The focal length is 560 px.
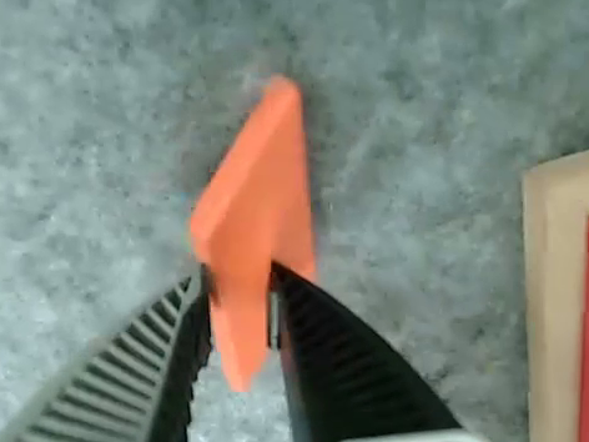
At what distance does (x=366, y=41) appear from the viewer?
107mm

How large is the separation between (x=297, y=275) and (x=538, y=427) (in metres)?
0.097

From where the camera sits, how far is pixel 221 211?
0.110m

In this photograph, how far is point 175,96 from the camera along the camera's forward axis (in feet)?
0.357

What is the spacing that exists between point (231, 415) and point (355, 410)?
7.9cm

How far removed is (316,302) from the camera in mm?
112

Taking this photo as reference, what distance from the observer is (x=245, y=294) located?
0.124 metres

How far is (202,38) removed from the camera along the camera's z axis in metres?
0.104

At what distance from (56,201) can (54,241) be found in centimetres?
1.0

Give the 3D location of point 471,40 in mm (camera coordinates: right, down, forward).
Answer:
(33, -34, 109)

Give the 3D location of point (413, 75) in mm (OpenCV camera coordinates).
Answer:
(23, -28, 111)

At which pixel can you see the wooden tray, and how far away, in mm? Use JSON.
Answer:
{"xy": [552, 289], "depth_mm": 137}

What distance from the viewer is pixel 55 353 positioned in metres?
0.139

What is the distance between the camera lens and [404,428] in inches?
3.26

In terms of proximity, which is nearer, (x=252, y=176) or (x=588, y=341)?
(x=252, y=176)

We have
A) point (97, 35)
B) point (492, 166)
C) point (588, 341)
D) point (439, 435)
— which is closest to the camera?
point (439, 435)

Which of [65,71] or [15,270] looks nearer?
[65,71]

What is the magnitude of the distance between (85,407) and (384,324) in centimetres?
8.1
